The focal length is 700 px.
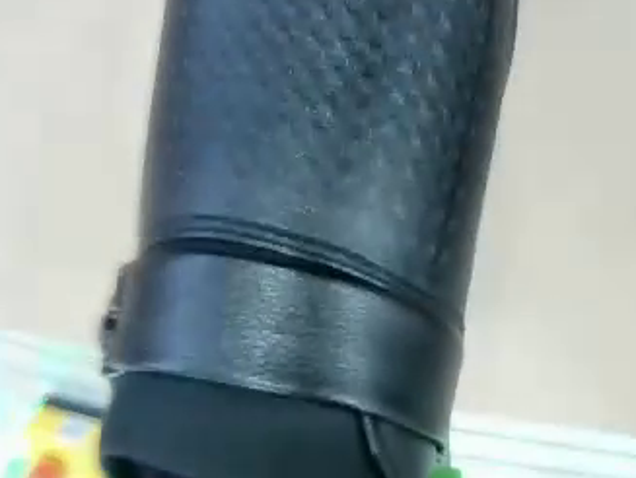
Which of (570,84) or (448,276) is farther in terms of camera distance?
(570,84)

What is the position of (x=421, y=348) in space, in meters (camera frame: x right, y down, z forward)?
(0.016, 0.017, 0.111)

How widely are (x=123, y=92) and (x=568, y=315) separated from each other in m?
0.255

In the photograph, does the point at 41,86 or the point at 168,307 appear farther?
the point at 41,86

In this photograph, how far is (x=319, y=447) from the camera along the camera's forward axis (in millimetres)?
102

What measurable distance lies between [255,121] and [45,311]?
36.7 centimetres

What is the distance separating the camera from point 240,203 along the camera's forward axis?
0.111 m

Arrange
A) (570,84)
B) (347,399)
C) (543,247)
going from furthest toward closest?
1. (543,247)
2. (570,84)
3. (347,399)

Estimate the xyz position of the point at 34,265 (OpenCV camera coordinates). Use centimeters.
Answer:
(-17.7, 1.3, 41.8)

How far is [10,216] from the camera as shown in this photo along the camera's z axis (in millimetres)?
405

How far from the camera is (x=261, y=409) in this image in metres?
0.103

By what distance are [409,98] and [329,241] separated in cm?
2.7

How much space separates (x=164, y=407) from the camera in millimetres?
106

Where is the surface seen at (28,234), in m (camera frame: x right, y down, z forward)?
(-0.177, -0.006, 0.407)

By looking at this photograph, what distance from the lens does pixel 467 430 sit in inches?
22.32

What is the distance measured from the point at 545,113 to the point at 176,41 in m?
0.220

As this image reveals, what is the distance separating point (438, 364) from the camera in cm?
11.4

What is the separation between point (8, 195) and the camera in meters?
0.398

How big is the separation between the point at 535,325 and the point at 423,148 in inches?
10.33

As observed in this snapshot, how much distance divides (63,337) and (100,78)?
17.7 centimetres

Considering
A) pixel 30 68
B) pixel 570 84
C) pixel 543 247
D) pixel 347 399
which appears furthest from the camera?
pixel 30 68

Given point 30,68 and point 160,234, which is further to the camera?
point 30,68

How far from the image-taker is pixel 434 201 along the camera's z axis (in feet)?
0.378
